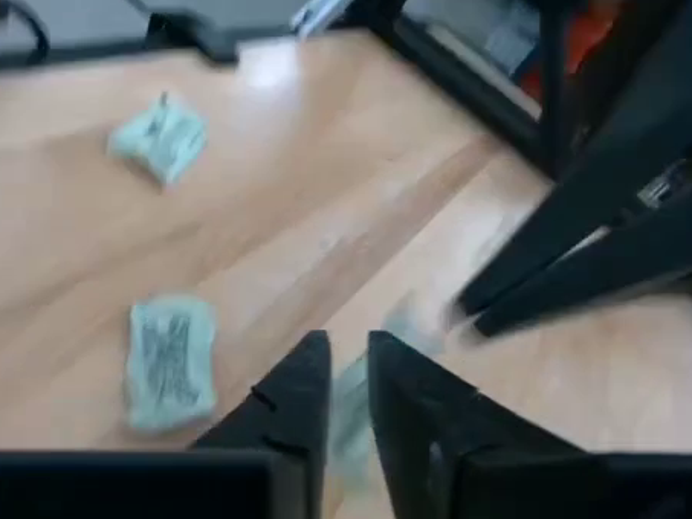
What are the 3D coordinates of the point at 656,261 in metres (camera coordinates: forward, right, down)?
(0.082, 0.048, 0.000)

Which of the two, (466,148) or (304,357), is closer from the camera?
(304,357)

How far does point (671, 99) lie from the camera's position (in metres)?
0.086

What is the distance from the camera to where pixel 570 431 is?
25.2 cm

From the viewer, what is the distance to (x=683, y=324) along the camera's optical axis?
1.346 ft

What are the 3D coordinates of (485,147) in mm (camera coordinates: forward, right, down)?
(446, 119, -98)

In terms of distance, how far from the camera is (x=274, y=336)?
19.5 cm

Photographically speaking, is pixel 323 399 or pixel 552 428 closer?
pixel 323 399

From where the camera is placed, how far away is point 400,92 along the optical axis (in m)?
0.432

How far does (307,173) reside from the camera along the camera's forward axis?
0.922 feet

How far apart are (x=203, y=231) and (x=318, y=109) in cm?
16.1

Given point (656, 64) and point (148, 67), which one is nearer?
point (656, 64)

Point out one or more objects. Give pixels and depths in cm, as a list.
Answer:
- pale green sachet [349,411]: 19.0 cm

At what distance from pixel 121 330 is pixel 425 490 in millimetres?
126

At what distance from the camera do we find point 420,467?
7.4 cm

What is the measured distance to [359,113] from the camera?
366 millimetres

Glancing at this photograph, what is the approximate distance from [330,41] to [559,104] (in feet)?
0.691

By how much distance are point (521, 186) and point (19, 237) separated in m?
0.376
